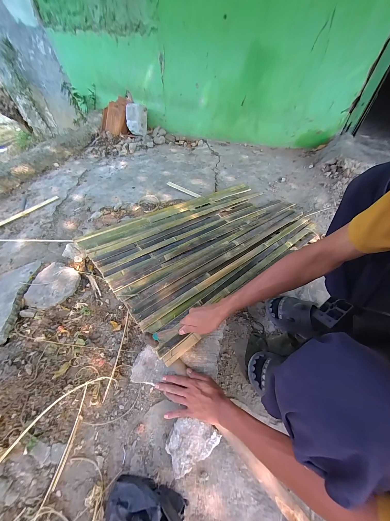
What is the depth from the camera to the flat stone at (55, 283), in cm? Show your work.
Edges: (66, 266), (37, 309)
True size across the view: about 21.8 cm
Apparent size = sqrt((66 - 37)^2 + (309 - 266)^2) = 52 px
Focal length: about 190 px
Depth = focal length * true size / apparent size = 190 * 21.8 / 52 = 79.7 cm
